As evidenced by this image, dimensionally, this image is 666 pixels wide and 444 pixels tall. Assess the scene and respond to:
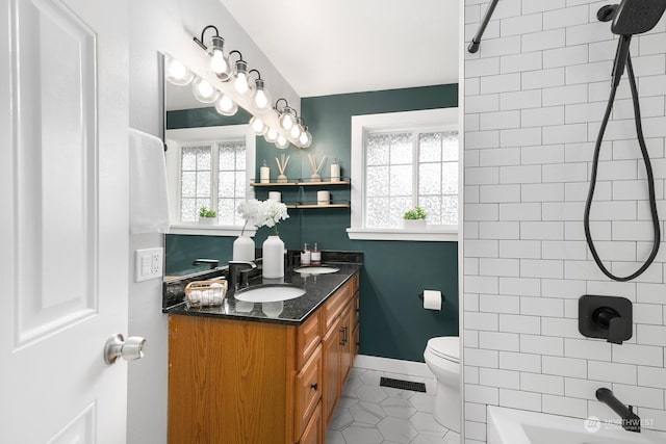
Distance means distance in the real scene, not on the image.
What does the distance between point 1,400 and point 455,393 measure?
6.59 feet

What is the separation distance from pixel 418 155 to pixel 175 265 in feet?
7.32

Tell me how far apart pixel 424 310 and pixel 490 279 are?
175 cm

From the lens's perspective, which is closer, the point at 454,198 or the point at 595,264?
the point at 595,264

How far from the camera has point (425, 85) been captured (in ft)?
8.83

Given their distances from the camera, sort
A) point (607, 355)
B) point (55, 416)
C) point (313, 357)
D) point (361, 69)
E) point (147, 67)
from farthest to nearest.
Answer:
point (361, 69)
point (313, 357)
point (147, 67)
point (607, 355)
point (55, 416)

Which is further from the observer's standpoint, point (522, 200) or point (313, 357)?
point (313, 357)

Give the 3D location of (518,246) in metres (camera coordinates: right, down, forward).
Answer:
(0.61, 0.08, 0.99)

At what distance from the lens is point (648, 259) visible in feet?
2.77

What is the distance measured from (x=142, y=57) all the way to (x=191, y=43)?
0.37 meters

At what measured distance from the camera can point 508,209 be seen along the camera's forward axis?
1004mm

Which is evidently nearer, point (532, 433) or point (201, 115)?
point (532, 433)

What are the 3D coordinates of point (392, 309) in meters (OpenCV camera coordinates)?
(0.53, 0.78, 2.71)

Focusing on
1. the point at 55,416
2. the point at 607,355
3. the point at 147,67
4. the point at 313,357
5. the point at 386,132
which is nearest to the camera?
the point at 55,416

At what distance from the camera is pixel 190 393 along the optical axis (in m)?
1.28

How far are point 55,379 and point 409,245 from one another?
245 centimetres

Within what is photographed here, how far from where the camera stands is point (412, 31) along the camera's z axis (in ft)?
6.43

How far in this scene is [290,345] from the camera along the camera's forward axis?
1188 mm

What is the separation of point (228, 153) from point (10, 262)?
4.83 feet

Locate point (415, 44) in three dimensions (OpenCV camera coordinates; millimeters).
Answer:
(571, -1229, 2094)

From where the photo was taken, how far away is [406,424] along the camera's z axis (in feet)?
6.23

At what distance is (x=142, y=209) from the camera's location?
1.10 m

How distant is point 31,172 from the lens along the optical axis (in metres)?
0.50
